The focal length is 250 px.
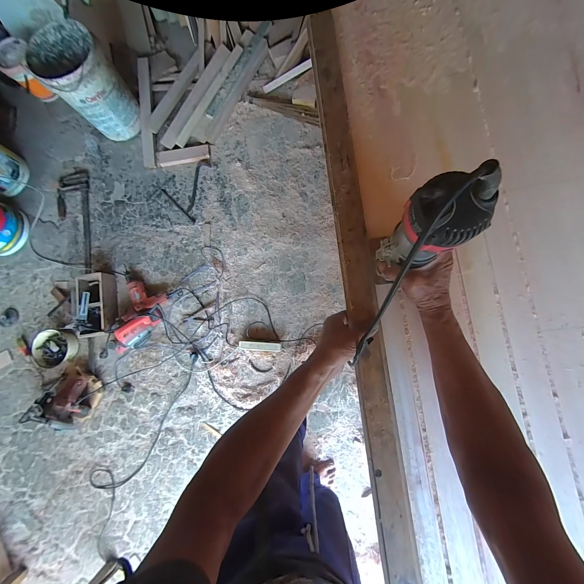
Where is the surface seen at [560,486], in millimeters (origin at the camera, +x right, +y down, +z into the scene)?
(415, 300, 381)

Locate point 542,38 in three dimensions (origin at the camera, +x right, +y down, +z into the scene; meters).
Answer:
(0.492, -0.497, 0.483)

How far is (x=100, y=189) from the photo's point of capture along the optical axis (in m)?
1.378

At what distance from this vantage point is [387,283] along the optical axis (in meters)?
0.445

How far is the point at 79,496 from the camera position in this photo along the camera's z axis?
3.682 ft

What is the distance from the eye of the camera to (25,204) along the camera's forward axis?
136.4cm

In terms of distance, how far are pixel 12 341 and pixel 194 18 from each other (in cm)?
200.8

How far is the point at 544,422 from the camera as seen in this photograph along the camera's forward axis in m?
0.394

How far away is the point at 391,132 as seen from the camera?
488mm

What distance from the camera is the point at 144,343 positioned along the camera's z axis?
1.208 m

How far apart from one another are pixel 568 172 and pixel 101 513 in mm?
1952

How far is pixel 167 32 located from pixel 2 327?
1912mm

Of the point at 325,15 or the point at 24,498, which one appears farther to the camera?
the point at 24,498

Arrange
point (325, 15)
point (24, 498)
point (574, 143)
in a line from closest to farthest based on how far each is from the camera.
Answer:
point (574, 143)
point (325, 15)
point (24, 498)

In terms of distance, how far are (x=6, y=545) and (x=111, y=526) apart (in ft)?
1.594

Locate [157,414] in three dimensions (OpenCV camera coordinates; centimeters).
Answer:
(-64.1, 58.6, 117.8)

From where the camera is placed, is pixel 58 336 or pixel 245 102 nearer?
pixel 58 336

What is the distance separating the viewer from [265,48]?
4.494 ft

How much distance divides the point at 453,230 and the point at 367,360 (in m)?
0.254

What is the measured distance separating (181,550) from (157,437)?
3.781 feet

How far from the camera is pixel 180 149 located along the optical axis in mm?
1343

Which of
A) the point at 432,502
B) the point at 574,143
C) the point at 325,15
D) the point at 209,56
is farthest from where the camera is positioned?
the point at 209,56

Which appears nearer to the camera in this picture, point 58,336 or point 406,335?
point 406,335
